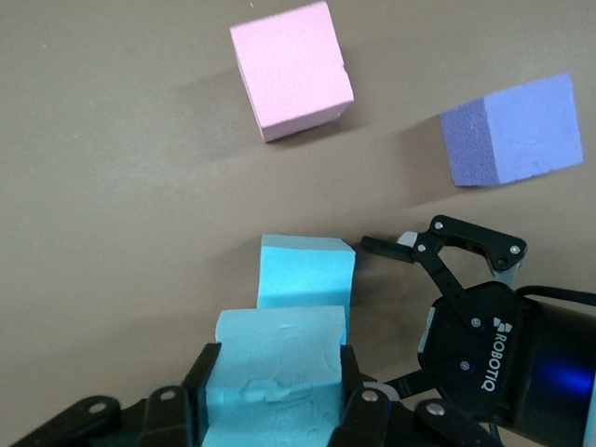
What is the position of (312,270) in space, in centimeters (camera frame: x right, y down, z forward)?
(0.7, 2.7, 23.0)

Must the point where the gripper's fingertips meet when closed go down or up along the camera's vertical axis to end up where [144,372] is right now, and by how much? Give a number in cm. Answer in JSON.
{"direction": "down", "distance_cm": 5.5}

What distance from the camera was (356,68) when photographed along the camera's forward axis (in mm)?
278

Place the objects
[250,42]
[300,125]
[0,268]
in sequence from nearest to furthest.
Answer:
[250,42] → [300,125] → [0,268]

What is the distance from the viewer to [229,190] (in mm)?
280

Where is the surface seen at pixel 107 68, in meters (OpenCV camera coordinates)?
(-0.142, -0.117, 0.263)

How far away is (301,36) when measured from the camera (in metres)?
0.213

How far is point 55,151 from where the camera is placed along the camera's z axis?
26.6 centimetres

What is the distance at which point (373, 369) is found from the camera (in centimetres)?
30.8

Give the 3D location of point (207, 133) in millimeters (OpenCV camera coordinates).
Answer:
(-71, -71, 274)

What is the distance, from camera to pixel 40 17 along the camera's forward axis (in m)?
0.255

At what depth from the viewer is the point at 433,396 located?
0.963 ft

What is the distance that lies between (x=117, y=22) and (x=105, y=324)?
228 millimetres

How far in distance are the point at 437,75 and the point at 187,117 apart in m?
0.198

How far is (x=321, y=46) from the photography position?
0.704 feet

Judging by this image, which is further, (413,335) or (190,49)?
(413,335)

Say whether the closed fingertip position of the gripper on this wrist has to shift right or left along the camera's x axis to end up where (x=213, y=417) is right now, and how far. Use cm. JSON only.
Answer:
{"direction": "left", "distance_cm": 2.0}

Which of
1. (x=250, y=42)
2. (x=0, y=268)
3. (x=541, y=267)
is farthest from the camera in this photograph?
(x=541, y=267)

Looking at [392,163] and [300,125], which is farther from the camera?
[392,163]

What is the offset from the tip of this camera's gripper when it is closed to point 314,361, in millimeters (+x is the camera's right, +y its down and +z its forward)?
(15, -11, -26)

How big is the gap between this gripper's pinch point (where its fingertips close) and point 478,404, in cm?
12.3

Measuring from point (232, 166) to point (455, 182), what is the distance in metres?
0.180

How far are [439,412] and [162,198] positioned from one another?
9.39 inches

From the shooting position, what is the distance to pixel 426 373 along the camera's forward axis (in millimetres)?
213

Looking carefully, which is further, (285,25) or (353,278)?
(353,278)

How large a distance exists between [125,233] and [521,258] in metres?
0.275

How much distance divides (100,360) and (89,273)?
7.2 centimetres
